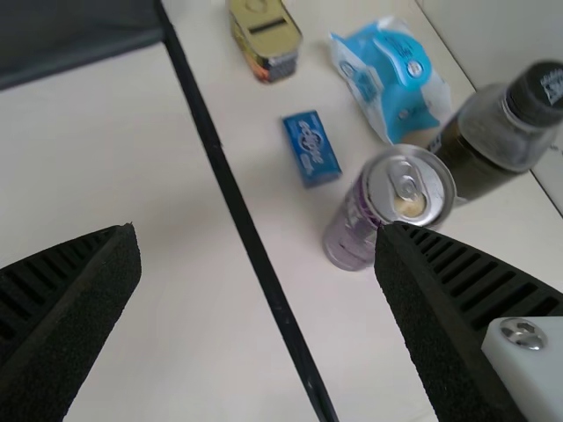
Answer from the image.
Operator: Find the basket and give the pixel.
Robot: not in view
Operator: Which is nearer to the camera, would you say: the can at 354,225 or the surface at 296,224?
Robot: can at 354,225
